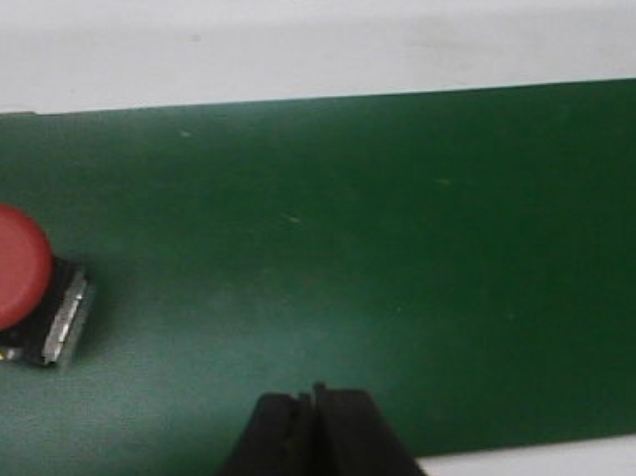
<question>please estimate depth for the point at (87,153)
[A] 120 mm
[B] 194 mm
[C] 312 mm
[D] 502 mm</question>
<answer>C</answer>
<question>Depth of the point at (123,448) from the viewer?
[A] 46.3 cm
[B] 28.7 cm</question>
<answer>B</answer>
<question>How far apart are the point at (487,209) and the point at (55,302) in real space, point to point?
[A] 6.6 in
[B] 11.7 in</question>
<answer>A</answer>
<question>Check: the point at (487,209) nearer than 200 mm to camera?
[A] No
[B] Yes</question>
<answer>A</answer>
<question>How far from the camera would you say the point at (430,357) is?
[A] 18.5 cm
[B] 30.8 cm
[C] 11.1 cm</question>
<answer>B</answer>
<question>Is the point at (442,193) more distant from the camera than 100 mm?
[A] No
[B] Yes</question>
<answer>B</answer>
